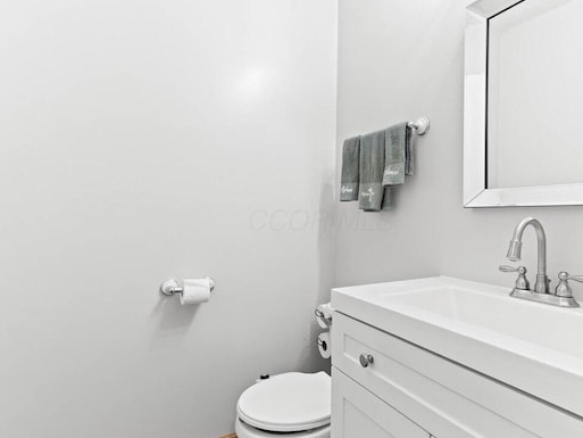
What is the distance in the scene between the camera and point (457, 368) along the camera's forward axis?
0.68 meters

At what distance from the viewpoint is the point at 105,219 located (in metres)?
1.50

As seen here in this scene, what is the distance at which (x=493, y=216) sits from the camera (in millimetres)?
1135

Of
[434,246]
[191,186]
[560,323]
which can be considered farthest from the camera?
[191,186]

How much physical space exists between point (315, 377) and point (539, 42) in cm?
150

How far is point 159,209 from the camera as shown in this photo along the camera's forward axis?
1.59m

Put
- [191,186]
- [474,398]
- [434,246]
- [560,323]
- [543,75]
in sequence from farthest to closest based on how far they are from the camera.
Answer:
1. [191,186]
2. [434,246]
3. [543,75]
4. [560,323]
5. [474,398]

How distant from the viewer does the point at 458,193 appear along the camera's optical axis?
1.26 m

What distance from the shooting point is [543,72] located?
3.32 ft

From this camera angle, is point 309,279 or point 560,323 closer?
point 560,323

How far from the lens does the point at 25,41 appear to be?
139cm

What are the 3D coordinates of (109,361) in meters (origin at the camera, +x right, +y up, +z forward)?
(-0.72, -0.57, 1.52)

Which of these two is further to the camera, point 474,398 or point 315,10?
point 315,10

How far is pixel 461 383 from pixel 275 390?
1011 mm

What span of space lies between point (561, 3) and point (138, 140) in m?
1.53

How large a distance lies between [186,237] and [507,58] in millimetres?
1392

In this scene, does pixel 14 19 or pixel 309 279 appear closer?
pixel 14 19

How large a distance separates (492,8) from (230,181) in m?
1.22

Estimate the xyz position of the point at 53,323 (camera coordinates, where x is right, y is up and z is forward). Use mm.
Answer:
(-878, -389, 1433)

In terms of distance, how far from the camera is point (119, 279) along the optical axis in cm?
153

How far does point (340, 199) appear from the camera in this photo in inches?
69.2

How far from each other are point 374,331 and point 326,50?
1595 millimetres

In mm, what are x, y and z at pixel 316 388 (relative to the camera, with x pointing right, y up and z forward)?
(107, -705, 1514)
